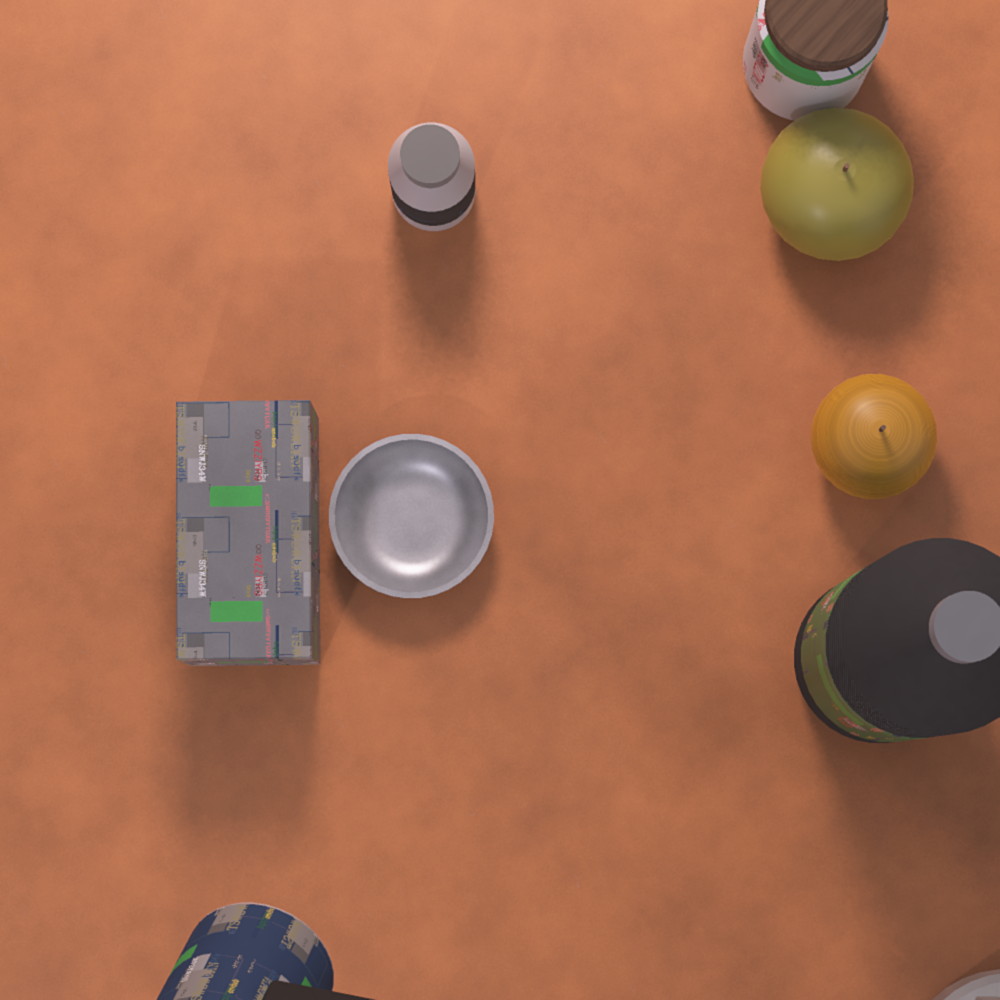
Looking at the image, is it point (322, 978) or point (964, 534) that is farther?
point (964, 534)

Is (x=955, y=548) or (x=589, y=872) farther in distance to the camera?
(x=589, y=872)

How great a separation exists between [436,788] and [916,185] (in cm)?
40.7

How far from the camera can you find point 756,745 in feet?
5.17

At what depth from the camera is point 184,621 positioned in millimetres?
1505

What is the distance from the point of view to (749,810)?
1573 mm

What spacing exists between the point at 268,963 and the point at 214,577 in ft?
0.97

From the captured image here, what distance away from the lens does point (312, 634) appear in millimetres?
1514

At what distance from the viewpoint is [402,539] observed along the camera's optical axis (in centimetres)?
158.2

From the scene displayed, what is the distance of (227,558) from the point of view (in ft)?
4.95

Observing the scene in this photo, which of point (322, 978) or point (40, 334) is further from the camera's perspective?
point (40, 334)

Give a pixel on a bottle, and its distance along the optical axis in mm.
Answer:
(906, 645), 1308 mm

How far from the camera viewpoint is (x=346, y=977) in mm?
1564

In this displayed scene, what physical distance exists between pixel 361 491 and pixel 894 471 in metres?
0.28

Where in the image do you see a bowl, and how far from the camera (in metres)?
[411,515], 1.583 metres

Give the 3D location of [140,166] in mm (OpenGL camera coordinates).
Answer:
(-191, 177, -1605)

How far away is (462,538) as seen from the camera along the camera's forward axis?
158.0cm

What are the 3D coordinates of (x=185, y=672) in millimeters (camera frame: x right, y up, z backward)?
(-164, -90, -1579)

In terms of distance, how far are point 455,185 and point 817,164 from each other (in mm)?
184
